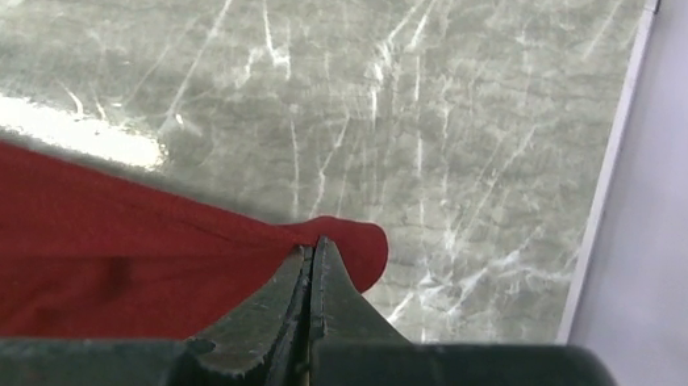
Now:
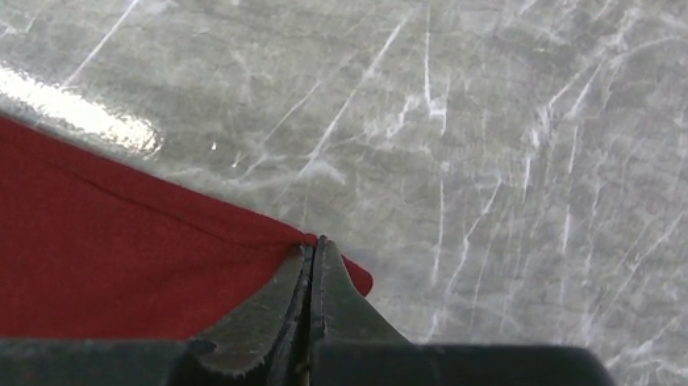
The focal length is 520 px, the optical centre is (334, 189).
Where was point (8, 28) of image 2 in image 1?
out of view
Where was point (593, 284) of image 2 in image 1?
[453, 202]
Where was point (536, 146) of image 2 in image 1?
[380, 79]
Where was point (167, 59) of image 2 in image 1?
[30, 44]
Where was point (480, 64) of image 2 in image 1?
[317, 11]
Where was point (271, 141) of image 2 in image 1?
[131, 105]
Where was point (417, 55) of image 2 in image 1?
[256, 11]
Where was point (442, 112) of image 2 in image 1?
[285, 59]
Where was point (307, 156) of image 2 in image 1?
[164, 115]
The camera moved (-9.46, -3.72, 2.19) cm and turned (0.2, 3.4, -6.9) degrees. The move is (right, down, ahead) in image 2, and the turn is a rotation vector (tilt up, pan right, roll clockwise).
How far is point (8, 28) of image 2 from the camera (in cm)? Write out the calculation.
Match in image 1: out of view, so can't triangulate
Depth ≈ 24.9 cm
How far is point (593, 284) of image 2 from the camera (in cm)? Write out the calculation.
Match in image 1: (453, 202)
Lens distortion: small
Corrected for the turn = (453, 202) rotated by (-0.2, -3.4, 6.9) degrees = (419, 216)
Disparity in x = 419 - 593 = -174 px
Pixels from centre = 419 - 334 = 85 px
Depth = (focal length · move right - pixels from centre · move ahead) / disparity = (520 · (-9.46) - 85 · 2.19) / (-174) = (-4919.2 - 186.15) / (-174) = -5105.35 / (-174) = 29.3 cm
